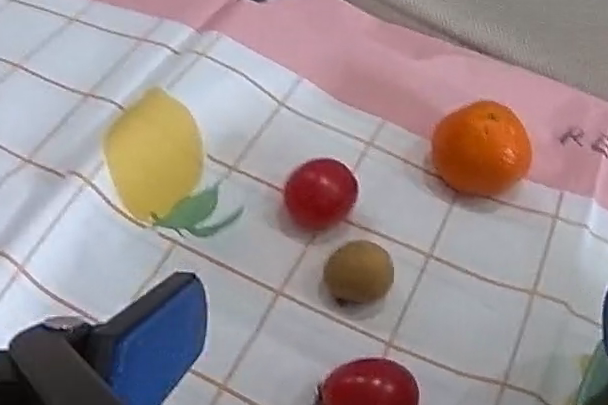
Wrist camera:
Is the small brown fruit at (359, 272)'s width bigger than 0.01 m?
yes

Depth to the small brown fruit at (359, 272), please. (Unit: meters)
The small brown fruit at (359, 272) sits about 0.292 m away.

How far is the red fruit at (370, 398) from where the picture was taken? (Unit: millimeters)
250 mm or so.

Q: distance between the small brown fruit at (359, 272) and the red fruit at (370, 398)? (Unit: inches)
Estimated: 2.2 in.

